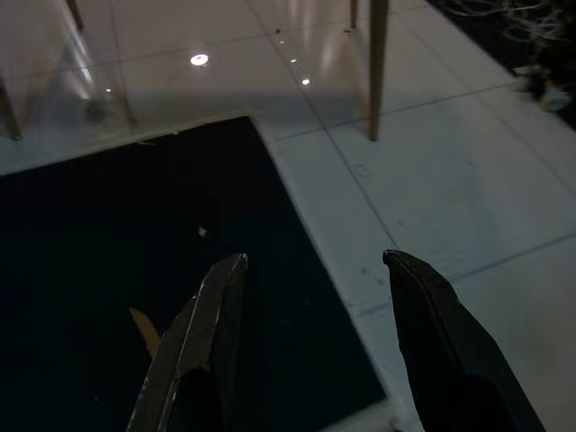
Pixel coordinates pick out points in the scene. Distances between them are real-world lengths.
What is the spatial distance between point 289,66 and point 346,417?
103.2 cm

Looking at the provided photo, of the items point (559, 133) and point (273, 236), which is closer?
point (273, 236)

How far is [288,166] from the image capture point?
0.989 m

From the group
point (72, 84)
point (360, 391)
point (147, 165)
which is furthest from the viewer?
point (72, 84)

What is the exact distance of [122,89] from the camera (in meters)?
1.136

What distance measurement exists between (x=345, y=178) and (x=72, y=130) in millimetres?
776

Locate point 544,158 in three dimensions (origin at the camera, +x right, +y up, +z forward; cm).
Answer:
(72.1, 15.0, 103.5)

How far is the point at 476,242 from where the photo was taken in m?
0.886

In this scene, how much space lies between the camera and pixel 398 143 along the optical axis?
3.446 ft

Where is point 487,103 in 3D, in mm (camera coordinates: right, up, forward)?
(629, 345, 1160)

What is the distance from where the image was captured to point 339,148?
1.033m

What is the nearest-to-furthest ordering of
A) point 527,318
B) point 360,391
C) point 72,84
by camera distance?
point 360,391 → point 527,318 → point 72,84

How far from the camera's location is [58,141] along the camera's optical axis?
39.71 inches

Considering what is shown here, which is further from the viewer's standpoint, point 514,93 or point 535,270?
point 514,93

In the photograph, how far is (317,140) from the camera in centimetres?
104.5

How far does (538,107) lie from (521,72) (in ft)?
0.407

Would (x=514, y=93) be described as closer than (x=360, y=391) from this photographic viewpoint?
No

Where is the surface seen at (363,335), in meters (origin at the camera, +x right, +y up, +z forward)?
(0.153, -0.255, 0.759)

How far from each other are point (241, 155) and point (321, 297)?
0.444m

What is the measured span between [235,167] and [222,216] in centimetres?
15.4

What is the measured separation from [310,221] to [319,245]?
0.220 feet

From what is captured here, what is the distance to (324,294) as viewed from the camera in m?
0.802

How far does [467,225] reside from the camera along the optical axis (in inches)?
35.79
